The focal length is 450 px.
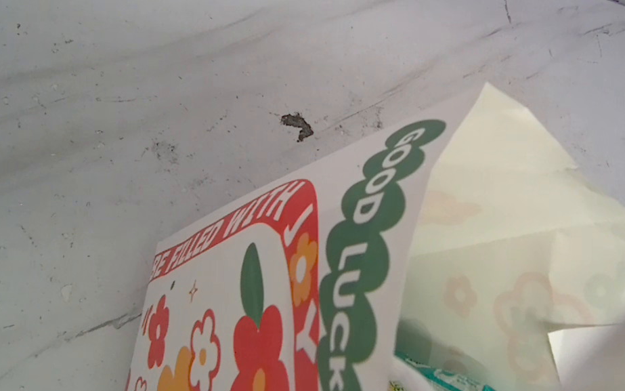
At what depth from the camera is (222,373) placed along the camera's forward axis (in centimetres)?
15.7

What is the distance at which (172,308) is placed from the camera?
24.0 cm

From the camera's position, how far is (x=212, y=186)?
0.390m

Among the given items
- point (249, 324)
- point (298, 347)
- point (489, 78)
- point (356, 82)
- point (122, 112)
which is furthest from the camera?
point (489, 78)

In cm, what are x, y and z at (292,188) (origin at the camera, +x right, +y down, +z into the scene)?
(-0.7, -0.2, 16.3)

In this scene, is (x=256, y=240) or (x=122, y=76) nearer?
(x=256, y=240)

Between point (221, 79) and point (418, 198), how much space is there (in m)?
0.354

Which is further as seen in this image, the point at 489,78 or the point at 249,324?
the point at 489,78

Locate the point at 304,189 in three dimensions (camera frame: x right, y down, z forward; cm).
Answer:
(-0.2, -0.2, 15.2)

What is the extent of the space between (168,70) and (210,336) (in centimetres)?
29.0

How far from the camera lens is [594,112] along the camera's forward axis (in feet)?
1.966

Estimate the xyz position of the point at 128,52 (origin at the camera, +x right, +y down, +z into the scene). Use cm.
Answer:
(-15.4, -11.3, 40.3)

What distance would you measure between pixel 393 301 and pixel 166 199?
315 mm

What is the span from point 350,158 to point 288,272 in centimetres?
3.8

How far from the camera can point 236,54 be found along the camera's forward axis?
0.437 meters

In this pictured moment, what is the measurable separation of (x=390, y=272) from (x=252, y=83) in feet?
1.201

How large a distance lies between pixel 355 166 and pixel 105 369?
0.271 m

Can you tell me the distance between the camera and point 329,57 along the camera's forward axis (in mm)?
473

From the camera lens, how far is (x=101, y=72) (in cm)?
39.0

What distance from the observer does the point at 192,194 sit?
15.02 inches

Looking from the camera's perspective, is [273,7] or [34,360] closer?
[34,360]

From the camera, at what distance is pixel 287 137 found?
428mm

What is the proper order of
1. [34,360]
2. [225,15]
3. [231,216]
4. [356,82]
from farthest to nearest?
[356,82] > [225,15] > [34,360] > [231,216]
